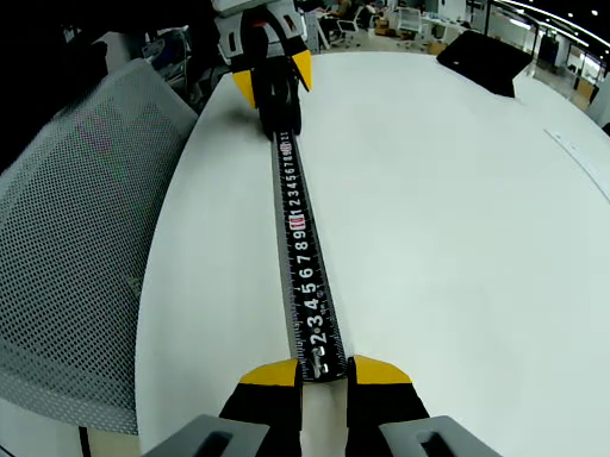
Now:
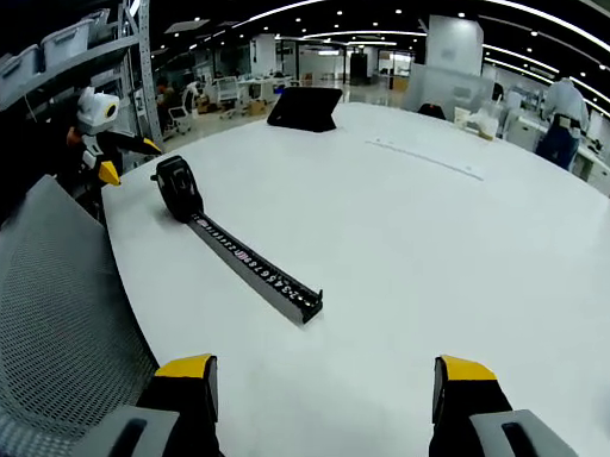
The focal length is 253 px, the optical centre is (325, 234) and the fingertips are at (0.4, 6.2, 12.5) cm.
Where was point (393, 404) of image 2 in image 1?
out of view
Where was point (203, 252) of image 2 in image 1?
[265, 189]
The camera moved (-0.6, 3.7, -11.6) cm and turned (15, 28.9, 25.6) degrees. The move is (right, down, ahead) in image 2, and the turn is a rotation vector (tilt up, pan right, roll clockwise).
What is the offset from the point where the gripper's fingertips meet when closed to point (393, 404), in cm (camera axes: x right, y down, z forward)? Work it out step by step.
Same point in image 1: out of view, so can't triangulate
Depth ≈ 14.8 cm
Right of the camera ≈ 4.9 cm
Down from the camera ≈ 12.2 cm
Offset = (right, down, depth) - fingertips = (4.9, 12.2, 14.8) - (0.4, 6.2, 12.5) = (4.5, 6.0, 2.3) cm
If I closed now, would that point be between the fingertips? no
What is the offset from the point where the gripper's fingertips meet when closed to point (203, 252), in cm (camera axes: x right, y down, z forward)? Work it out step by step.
Same point in image 1: (265, 189)
Lens distortion: small
Without the rotation = (265, 189) rotated by (-15, -28.9, -25.6) degrees = (96, 327)
Parallax in x = 96 - 203 = -107 px
Pixels from centre = 96 - 325 = -229 px
Depth = (focal length × move right - pixels from centre × move ahead) / parallax = (253 × (-0.6) - (-229) × (-11.6)) / (-107) = (-151.8 - 2656.4) / (-107) = -2808.2 / (-107) = 26.2 cm
Right of the camera ≈ -13.8 cm
Down from the camera ≈ 2.0 cm
Offset = (right, down, depth) - fingertips = (-13.8, 2.0, 26.2) - (0.4, 6.2, 12.5) = (-14.2, -4.2, 13.7) cm
If I closed now, would that point be between the fingertips? no
